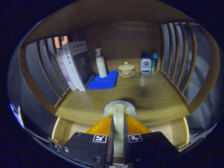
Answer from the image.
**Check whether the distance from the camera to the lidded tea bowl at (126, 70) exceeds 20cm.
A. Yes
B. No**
A.

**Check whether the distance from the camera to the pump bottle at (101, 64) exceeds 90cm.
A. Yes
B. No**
B.

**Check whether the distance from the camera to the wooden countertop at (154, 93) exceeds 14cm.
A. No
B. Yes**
B.

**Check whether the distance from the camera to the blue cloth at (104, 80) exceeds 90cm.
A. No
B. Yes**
A.

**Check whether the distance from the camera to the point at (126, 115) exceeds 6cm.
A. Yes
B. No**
A.

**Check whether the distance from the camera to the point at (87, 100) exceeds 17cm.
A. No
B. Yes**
B.

